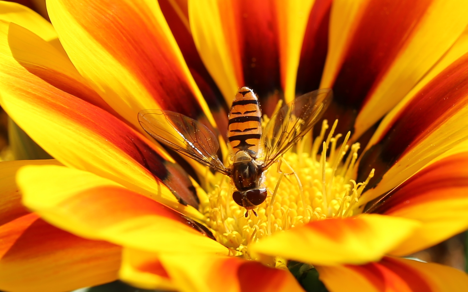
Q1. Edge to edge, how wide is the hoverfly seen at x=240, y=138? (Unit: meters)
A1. 0.013 meters.

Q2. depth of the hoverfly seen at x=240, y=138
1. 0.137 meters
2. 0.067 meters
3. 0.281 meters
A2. 2

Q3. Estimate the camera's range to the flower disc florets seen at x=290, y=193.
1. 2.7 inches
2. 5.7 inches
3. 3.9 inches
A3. 1

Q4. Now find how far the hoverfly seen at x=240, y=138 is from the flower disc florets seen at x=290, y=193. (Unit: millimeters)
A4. 6 millimeters.

